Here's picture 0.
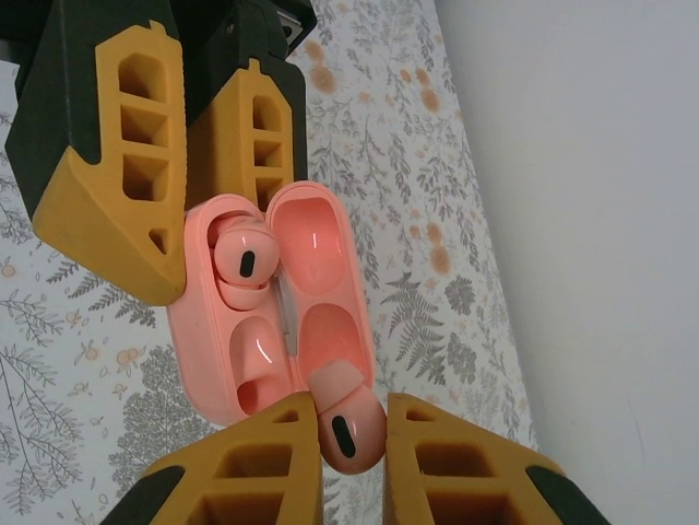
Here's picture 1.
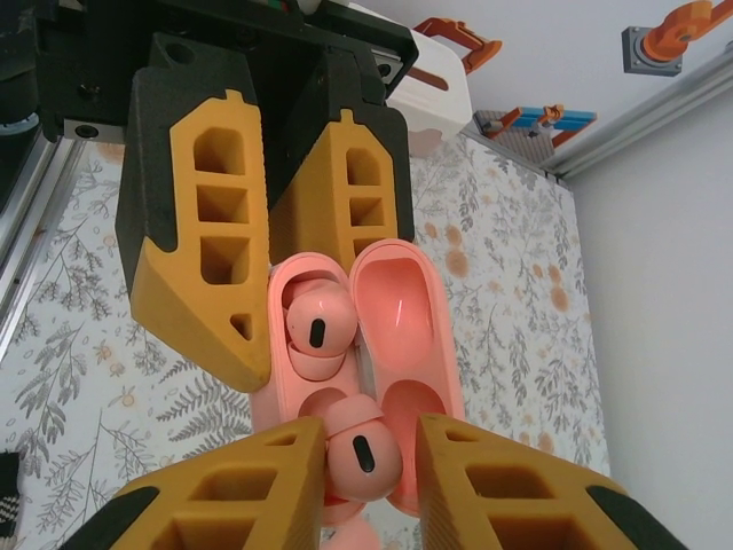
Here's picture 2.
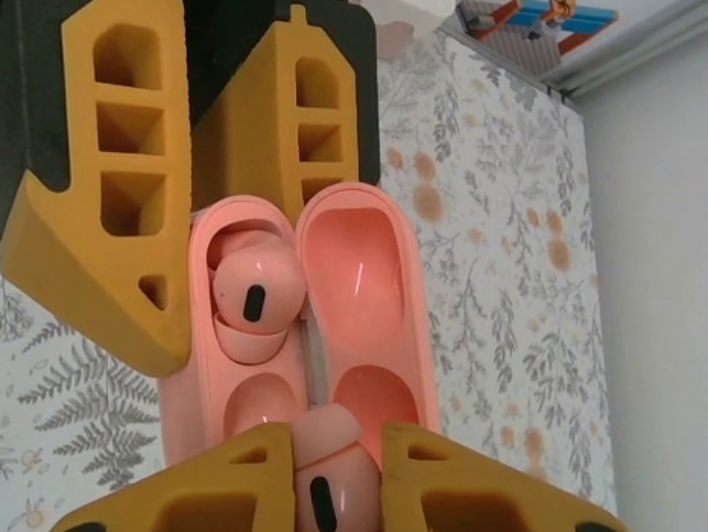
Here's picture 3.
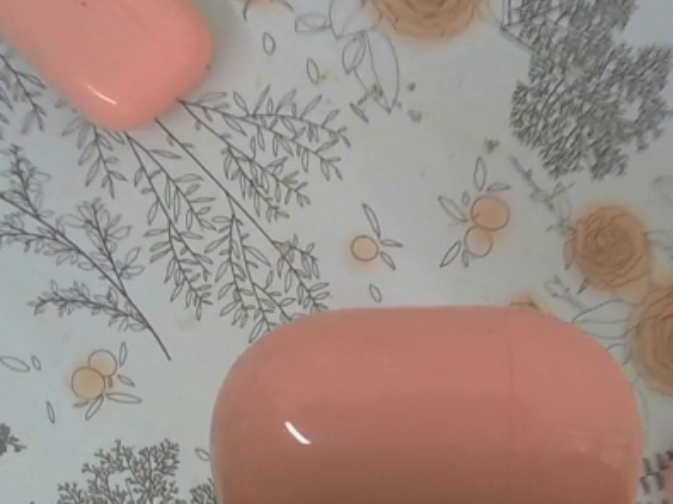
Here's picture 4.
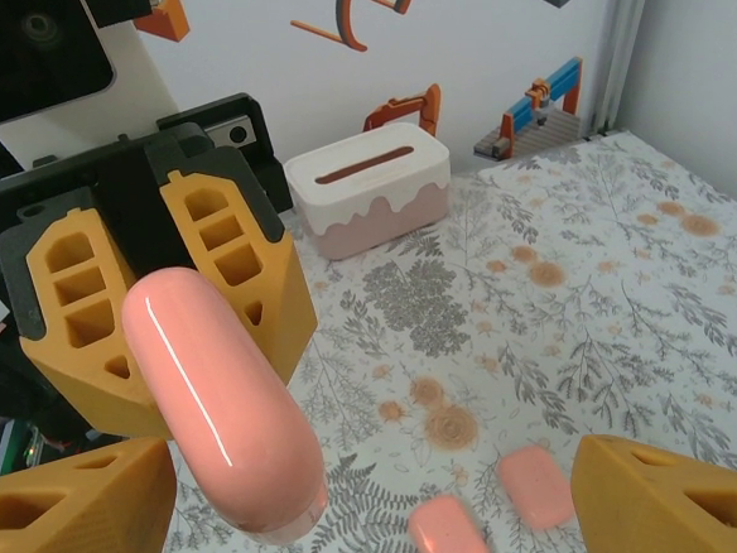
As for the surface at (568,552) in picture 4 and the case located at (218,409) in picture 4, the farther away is the surface at (568,552) in picture 4.
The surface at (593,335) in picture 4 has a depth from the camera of 19.2 in.
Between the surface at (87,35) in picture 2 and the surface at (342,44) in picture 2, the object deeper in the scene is the surface at (342,44) in picture 2.
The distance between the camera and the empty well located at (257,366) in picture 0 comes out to 4.3 in.
